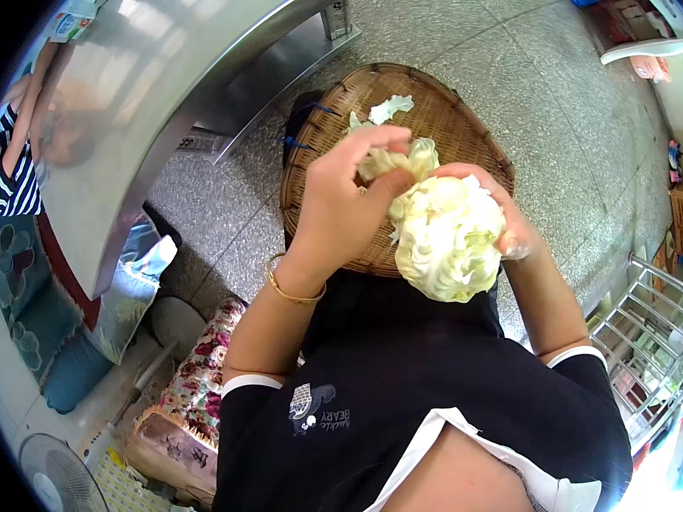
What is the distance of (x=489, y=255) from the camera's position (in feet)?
0.593

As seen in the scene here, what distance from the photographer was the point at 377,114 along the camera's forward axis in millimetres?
334

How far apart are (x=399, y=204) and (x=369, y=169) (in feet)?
0.133

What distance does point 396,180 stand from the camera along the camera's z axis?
0.666 ft

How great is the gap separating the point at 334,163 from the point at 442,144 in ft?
0.816

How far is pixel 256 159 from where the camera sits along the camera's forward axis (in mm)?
815

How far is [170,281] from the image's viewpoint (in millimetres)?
968

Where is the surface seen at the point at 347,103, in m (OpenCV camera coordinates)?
(0.003, -0.218, 0.331)

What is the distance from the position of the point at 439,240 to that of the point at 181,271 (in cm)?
106.3

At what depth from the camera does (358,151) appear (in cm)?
17.7

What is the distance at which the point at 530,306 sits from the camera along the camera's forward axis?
26.3 centimetres

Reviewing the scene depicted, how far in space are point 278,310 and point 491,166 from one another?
334mm

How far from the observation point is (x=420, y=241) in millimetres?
190

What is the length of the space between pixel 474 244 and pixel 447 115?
242 mm

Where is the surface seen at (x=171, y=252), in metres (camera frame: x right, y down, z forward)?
(-0.566, -0.018, 0.741)

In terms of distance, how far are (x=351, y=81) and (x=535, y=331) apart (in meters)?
0.425

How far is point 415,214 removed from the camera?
0.196 m

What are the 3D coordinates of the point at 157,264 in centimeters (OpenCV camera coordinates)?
(-58.2, 2.1, 67.8)
